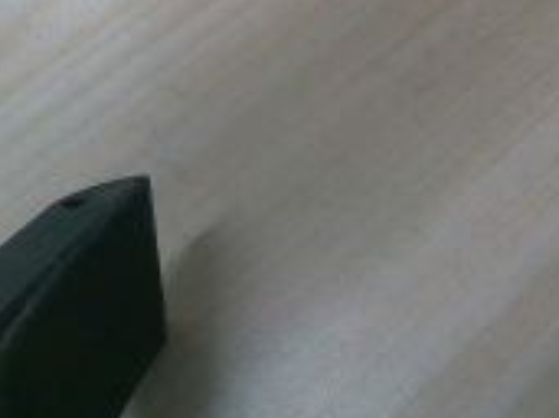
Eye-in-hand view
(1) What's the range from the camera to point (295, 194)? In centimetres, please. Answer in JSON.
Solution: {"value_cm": 11}
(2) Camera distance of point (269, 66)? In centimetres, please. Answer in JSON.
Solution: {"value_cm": 12}
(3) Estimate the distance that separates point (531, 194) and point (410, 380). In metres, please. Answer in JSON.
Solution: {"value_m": 0.03}
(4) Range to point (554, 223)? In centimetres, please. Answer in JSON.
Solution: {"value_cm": 10}
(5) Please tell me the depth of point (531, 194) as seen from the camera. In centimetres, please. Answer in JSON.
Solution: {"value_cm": 11}
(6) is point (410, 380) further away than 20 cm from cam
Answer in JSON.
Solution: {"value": false}
